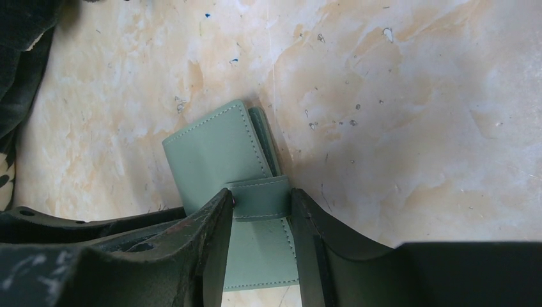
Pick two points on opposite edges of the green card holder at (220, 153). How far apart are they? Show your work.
Physical span: about 10.6 cm
Edge pixels: (207, 114), (269, 287)
Span in pixels = sqrt((269 - 207)^2 + (287 - 114)^2) = 184 px
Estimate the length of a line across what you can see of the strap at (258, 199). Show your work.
Physical span: about 2.2 cm
Edge pixels: (256, 179), (261, 220)
Span in pixels = sqrt((261 - 256)^2 + (220 - 179)^2) = 41 px
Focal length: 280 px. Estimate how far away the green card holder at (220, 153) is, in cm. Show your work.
Depth = focal length * physical span / span in pixels = 280 * 10.6 / 184 = 16.1 cm
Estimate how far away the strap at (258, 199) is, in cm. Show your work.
Depth = focal length * physical span / span in pixels = 280 * 2.2 / 41 = 15.0 cm
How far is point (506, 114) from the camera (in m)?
0.10
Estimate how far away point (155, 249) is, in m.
0.07
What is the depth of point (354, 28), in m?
0.12
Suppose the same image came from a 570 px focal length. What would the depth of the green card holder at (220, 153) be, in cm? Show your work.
Depth = focal length * physical span / span in pixels = 570 * 10.6 / 184 = 32.8 cm
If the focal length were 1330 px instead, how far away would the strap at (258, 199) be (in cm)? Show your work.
Depth = focal length * physical span / span in pixels = 1330 * 2.2 / 41 = 71.4 cm
